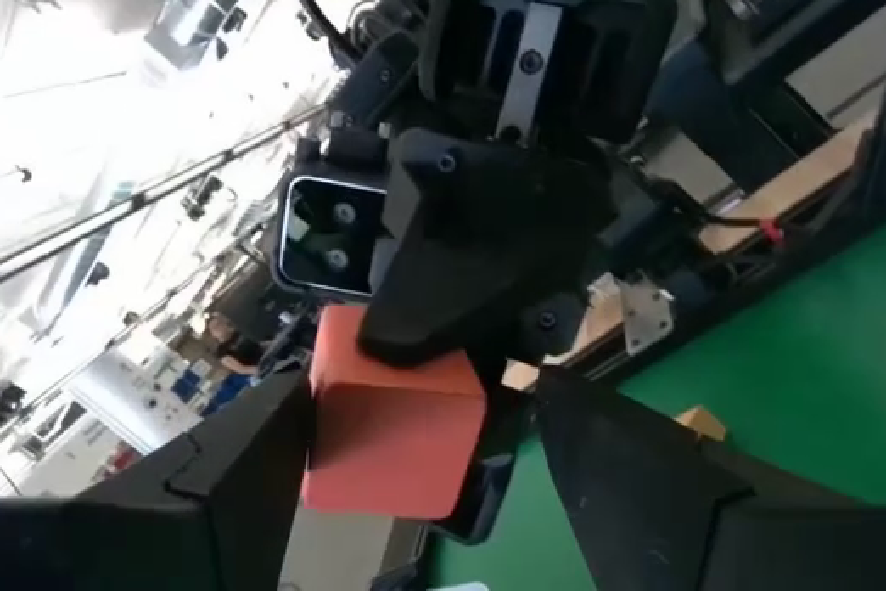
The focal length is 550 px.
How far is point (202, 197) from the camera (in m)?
5.195
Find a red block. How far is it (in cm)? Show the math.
Location: (389, 422)
Edges: (317, 407), (484, 420)
Size in the image = sqrt((484 - 317)^2 + (420 - 407)^2) = 168 px
Real size: about 3.1 cm
Distance = focal length * real size / size in the image = 550 * 3.1 / 168 = 10.1 cm
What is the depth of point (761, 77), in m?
0.683
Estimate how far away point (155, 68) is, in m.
3.631
